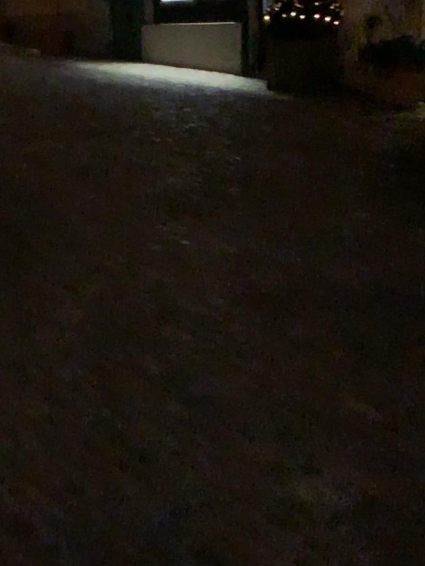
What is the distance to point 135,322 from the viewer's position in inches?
145

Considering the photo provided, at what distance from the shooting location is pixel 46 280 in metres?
4.15

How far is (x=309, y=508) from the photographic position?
2445 millimetres

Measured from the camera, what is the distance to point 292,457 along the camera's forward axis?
2695mm

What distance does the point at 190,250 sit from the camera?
4.63 meters

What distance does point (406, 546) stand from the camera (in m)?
2.31

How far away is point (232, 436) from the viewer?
2.80 metres

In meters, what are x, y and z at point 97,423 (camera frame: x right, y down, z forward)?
(-0.36, 0.44, 2.84)

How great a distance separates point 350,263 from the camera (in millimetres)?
4511

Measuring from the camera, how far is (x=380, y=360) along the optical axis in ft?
11.2

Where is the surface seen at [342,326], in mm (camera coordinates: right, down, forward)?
(523, 174, 3713)
